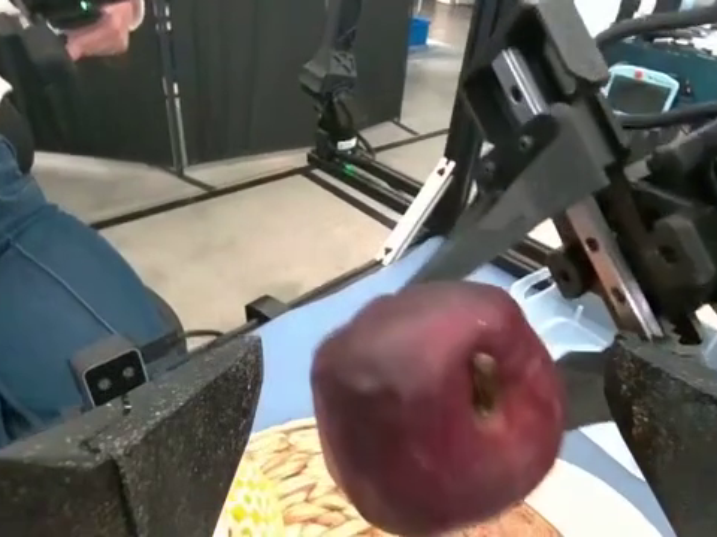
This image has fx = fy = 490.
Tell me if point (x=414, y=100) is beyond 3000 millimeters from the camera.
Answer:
yes
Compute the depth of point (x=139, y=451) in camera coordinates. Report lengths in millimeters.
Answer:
64
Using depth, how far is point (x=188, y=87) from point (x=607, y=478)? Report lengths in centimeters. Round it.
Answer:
236
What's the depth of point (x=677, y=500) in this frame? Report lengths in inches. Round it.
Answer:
3
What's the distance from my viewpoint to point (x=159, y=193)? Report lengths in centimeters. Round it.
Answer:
223
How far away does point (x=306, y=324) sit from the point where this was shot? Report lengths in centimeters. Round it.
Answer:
48
